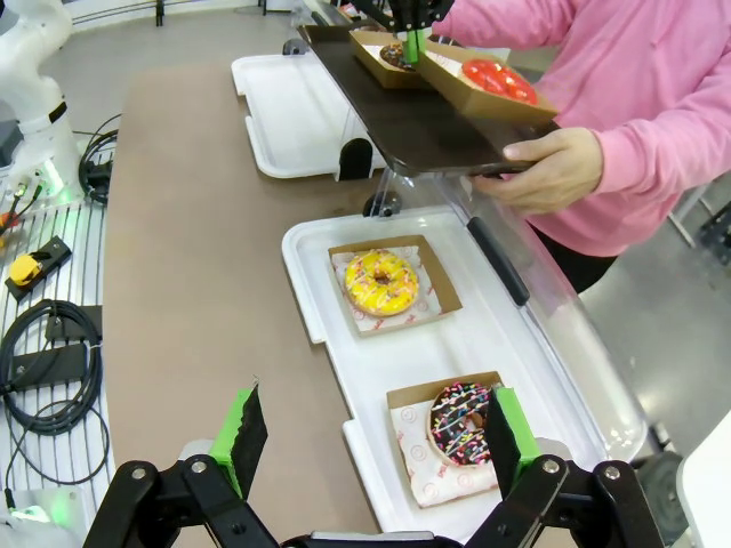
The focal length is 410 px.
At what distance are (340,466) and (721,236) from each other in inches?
140.04

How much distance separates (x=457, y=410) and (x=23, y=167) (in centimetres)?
93.1

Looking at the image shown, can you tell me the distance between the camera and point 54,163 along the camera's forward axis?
2.209 ft

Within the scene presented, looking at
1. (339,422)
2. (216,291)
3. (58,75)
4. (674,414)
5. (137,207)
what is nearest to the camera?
(339,422)

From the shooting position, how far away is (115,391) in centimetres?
40.2

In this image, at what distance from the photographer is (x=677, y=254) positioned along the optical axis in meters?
2.342

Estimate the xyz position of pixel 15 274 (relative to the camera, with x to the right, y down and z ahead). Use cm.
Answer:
(-64.3, -1.4, 56.2)

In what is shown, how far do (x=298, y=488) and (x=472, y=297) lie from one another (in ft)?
1.097

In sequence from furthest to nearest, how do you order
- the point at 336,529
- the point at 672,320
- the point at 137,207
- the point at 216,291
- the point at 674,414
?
1. the point at 672,320
2. the point at 674,414
3. the point at 137,207
4. the point at 216,291
5. the point at 336,529

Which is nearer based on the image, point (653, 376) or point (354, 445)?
point (354, 445)

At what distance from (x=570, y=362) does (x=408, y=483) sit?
27.3 cm

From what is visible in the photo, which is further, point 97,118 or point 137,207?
point 97,118

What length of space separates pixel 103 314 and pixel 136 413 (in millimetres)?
145

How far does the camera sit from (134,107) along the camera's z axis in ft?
2.367

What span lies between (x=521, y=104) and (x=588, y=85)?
14.05 inches

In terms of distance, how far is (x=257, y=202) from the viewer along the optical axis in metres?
0.606

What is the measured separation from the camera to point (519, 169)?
38.8 centimetres

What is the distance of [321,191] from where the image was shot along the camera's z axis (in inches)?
25.30

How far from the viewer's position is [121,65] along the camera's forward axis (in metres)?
2.375

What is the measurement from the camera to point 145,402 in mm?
403

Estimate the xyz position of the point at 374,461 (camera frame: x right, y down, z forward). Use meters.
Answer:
(0.008, 0.182, 0.393)

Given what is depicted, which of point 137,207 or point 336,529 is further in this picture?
point 137,207

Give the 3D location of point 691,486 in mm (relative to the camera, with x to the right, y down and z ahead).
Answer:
(512, 322, 444)
